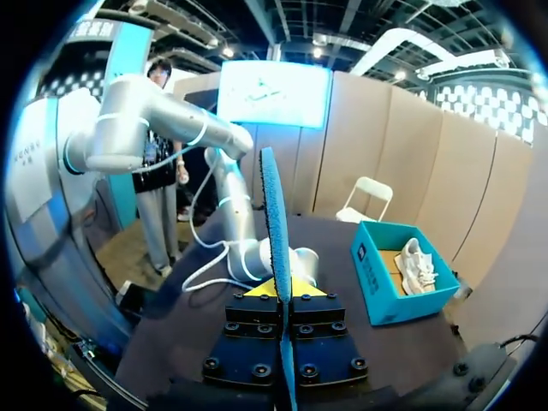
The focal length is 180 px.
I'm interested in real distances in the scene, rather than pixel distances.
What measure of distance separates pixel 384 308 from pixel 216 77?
2681mm

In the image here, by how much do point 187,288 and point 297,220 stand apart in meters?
0.595

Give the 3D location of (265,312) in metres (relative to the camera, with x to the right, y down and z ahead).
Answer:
(-0.010, 0.048, 0.075)

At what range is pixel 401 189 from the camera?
1.862 m

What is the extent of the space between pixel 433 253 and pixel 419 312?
24.2cm

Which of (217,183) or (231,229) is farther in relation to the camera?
(217,183)

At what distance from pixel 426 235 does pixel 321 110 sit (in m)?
2.050

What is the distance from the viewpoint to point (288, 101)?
145.2 cm

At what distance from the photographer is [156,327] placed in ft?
1.007

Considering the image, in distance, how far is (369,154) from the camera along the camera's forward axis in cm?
176.6

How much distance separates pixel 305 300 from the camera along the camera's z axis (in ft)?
0.277

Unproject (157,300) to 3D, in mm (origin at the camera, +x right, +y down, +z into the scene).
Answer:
(-379, 264, 384)

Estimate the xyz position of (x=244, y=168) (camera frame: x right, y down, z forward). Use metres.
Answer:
(-0.513, -0.520, 2.133)

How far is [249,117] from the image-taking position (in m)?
1.526

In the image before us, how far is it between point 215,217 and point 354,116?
1669 mm

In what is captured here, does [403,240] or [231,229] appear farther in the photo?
[403,240]

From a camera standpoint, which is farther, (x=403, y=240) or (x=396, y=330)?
(x=403, y=240)

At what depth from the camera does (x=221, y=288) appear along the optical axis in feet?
1.577

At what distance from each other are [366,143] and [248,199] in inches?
66.07

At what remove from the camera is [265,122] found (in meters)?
1.556

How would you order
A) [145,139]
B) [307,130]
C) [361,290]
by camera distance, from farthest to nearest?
[307,130] > [361,290] > [145,139]

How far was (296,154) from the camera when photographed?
75.21 inches

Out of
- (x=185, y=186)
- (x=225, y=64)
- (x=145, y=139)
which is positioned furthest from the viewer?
(x=185, y=186)
